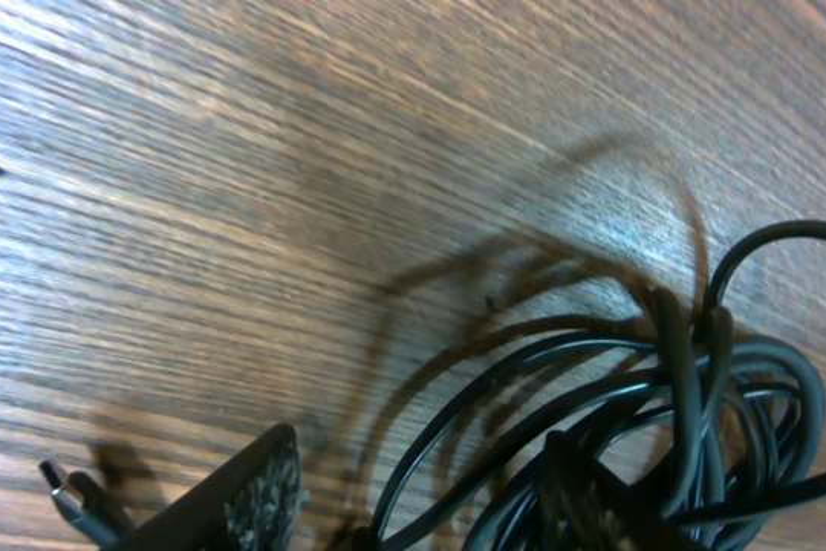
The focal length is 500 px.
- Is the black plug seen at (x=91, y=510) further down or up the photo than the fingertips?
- Down.
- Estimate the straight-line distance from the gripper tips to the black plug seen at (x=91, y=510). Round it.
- About 6 cm.
